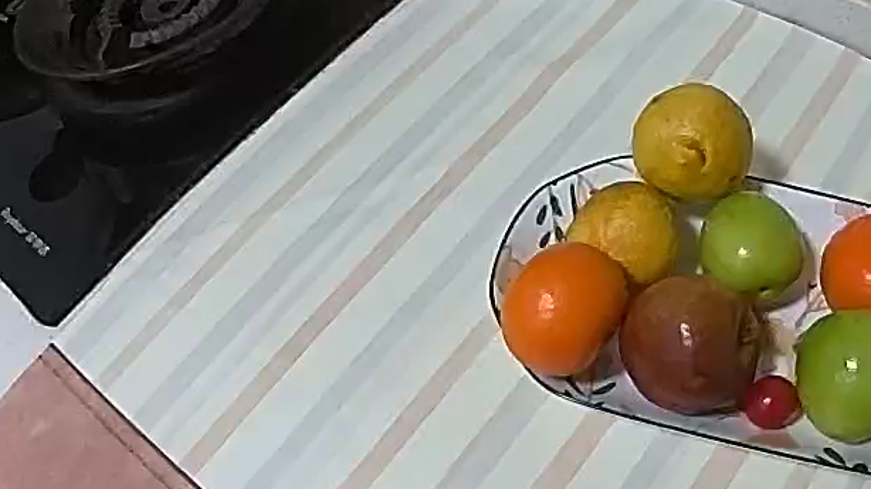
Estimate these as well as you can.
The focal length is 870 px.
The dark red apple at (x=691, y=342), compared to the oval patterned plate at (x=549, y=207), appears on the right side in the image.
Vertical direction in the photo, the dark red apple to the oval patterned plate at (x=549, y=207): up.
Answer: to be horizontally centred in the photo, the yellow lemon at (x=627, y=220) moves left.
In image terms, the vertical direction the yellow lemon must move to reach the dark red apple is down.
